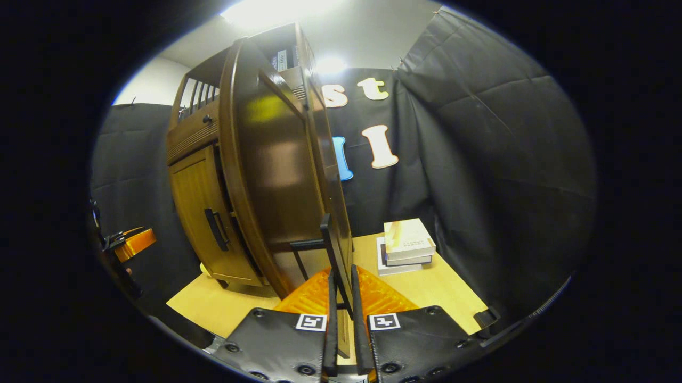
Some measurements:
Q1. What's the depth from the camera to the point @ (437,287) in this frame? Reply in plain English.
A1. 413 mm, roughly.

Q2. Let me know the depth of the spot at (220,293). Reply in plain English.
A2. Looks like 494 mm.

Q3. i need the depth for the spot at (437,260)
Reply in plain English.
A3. The camera is 546 mm from the spot at (437,260).

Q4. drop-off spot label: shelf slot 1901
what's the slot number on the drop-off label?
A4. the slot number is 1901.

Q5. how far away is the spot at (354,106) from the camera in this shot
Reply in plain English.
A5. That's 1007 mm.

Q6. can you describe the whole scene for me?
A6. a brown wooden cabinet with dark handles stands on a light wood surface, with a small stack of what look like books or boxes to its right. black sheeting covers the walls behind, with a few colourful letter shapes stuck on it. the gripper's orange fingers and two black-and-white markers are at the bottom.

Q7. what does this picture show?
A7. a fisheye view from a gripper in front of a brown wooden cabinet on a light wood surface, with black sheeting hung behind it.

